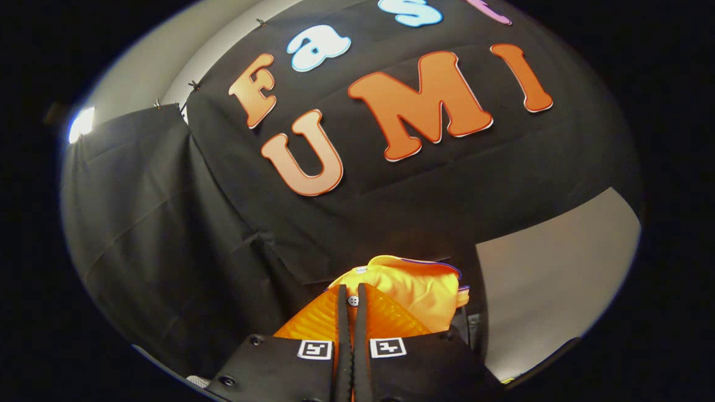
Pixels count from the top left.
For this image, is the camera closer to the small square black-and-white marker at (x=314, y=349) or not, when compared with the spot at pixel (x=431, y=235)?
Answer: Yes
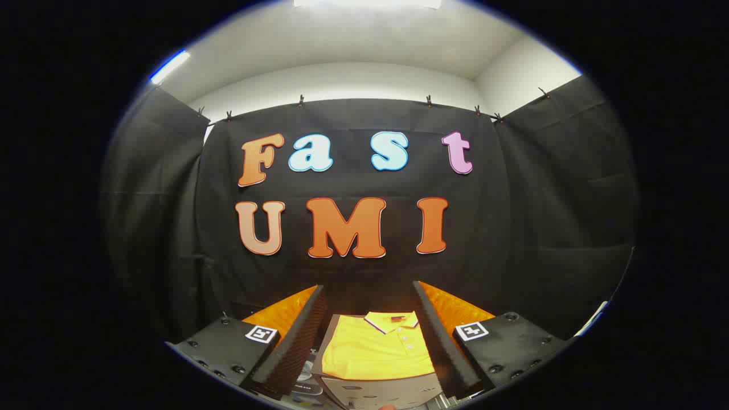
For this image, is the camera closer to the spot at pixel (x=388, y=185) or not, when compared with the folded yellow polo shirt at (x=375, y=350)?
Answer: No
